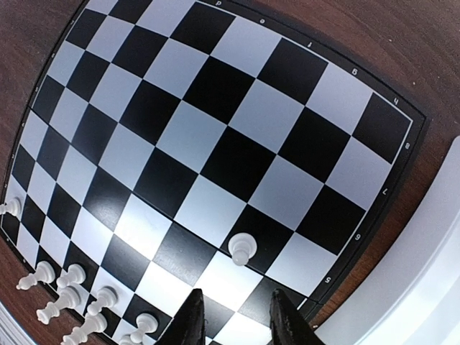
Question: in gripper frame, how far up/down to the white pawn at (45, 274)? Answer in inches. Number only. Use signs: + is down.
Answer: +2.0

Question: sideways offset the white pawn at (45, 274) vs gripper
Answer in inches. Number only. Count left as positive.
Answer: +6.1

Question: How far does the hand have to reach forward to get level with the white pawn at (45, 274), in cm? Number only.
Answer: 3.6

